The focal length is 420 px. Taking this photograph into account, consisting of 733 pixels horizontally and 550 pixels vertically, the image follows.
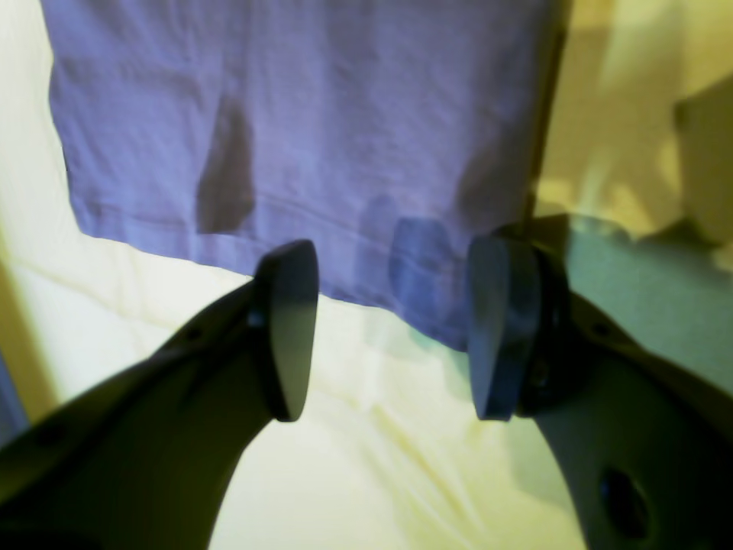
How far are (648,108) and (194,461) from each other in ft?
0.426

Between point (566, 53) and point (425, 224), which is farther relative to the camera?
point (425, 224)

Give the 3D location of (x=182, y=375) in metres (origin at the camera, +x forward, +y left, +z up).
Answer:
(0.072, 0.030, -0.017)

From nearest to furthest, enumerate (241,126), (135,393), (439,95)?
1. (135,393)
2. (439,95)
3. (241,126)

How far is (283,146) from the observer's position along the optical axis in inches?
6.92

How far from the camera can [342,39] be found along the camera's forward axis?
0.468ft

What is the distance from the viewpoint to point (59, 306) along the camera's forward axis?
1.245 feet

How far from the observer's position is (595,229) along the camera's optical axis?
0.118 meters

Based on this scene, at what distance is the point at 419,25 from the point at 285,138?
0.071m

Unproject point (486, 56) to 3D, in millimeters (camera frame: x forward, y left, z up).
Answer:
(118, -35, 63)

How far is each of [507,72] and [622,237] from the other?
5.8 centimetres

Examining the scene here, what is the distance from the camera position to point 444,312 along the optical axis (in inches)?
6.04

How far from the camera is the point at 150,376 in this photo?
0.069 m

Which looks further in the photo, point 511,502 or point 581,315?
point 511,502

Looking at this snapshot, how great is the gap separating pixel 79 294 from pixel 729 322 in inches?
16.11

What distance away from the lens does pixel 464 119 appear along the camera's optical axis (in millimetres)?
128

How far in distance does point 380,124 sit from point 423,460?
150mm

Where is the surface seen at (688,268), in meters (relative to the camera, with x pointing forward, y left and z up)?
(0.107, -0.089, 0.002)

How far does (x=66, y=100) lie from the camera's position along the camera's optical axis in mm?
259

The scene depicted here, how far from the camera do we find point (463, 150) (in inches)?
5.20

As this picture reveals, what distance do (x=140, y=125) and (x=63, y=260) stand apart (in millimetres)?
179

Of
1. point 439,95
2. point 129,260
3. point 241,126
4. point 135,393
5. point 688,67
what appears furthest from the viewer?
point 129,260
